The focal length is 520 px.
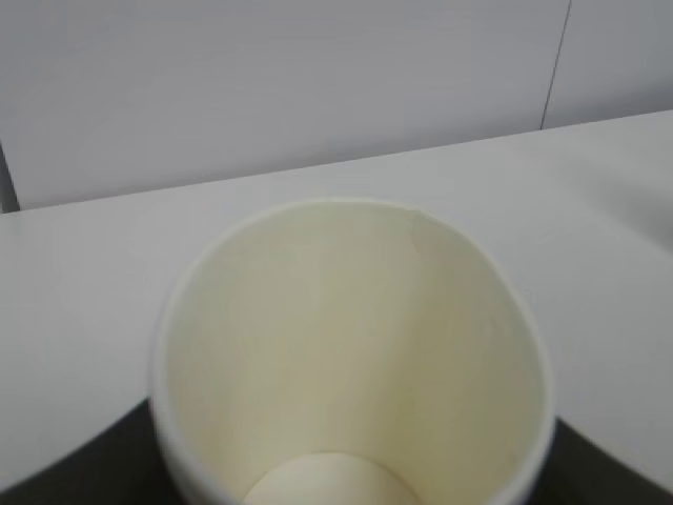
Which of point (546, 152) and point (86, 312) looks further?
point (546, 152)

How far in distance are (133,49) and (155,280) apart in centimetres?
12.5

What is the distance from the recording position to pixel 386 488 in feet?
0.453

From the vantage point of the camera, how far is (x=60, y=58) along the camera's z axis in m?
0.257

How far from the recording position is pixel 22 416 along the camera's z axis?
0.165 m

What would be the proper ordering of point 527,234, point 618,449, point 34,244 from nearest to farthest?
point 618,449, point 34,244, point 527,234

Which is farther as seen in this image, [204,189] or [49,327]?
[204,189]

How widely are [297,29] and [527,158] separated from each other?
18.4cm

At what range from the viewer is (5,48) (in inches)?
9.65

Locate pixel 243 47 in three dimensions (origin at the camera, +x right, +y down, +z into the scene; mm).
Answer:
(-53, -106, 295)

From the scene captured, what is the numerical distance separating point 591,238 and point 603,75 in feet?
0.779

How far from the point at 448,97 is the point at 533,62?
0.261 ft

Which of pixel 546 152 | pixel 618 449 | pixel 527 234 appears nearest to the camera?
pixel 618 449

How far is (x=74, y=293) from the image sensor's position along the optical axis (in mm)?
219

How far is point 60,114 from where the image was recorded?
0.270 metres

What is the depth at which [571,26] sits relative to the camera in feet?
1.320

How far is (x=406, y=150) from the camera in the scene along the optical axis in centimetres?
39.0

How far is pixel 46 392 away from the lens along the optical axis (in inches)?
6.81

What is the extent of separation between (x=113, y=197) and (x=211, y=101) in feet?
0.257

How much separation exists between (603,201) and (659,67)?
0.806 feet

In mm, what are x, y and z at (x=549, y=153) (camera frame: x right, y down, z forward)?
(155, -60, 380)

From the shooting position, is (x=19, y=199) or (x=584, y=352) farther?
(x=19, y=199)

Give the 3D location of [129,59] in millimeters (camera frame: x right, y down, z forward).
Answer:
(-108, -91, 271)
